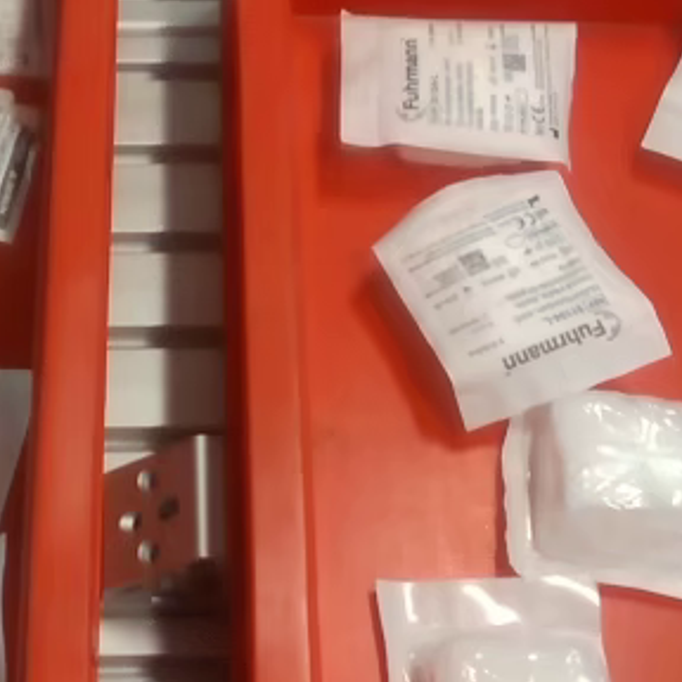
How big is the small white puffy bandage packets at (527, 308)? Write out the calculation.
Actual size ≈ 8.3 cm
Opposite edges: (461, 184), (574, 395)
Size in the image = √((574 − 461)² + (395 − 184)²) = 239 px
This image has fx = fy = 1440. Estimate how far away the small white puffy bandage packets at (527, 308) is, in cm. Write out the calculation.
Distance from the camera = focal length × actual size ÷ size in the image = 1440 × 8.3 ÷ 239 = 50.0 cm
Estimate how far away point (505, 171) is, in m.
0.53
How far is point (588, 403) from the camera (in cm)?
46.9
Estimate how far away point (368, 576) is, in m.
0.46
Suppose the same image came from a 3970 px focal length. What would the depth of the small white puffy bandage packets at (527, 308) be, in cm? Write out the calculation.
Distance from the camera = focal length × actual size ÷ size in the image = 3970 × 8.3 ÷ 239 = 137.9 cm
